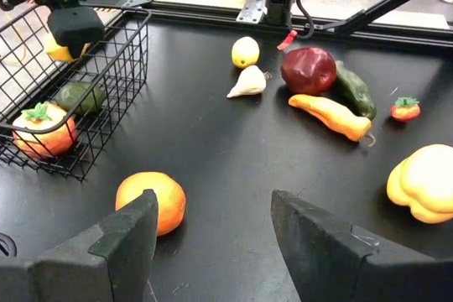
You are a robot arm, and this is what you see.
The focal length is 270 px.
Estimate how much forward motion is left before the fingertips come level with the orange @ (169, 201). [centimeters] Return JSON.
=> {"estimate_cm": 15.3}
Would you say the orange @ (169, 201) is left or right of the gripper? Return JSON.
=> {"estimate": "left"}
